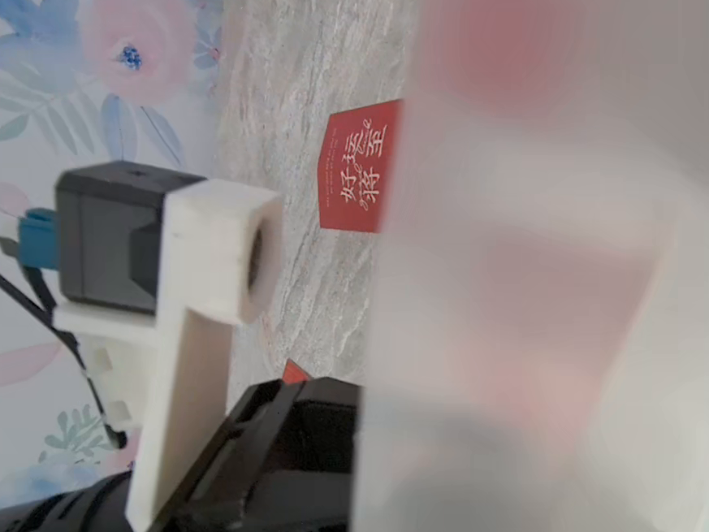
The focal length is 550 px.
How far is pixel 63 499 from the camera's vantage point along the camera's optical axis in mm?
197

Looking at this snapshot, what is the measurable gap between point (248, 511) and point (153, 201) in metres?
0.076

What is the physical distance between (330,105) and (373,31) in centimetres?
7.6

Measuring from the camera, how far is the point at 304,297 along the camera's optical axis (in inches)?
20.68

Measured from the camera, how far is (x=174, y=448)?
0.542 ft

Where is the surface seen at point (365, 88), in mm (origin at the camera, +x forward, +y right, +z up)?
(460, 14, 130)

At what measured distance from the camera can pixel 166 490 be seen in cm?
16.6

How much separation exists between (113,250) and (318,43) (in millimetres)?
427

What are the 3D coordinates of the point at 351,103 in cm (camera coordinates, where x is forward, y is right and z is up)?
(47.8, 0.3, 12.3)

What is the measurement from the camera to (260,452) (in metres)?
0.170

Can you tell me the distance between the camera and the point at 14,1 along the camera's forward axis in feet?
2.431

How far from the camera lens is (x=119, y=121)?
789 millimetres

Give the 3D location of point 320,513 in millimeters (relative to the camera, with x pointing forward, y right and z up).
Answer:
(145, -8, -61)

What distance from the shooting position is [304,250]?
1.744ft

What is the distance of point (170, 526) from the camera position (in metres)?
0.157

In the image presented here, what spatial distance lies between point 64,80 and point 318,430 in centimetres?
69.4
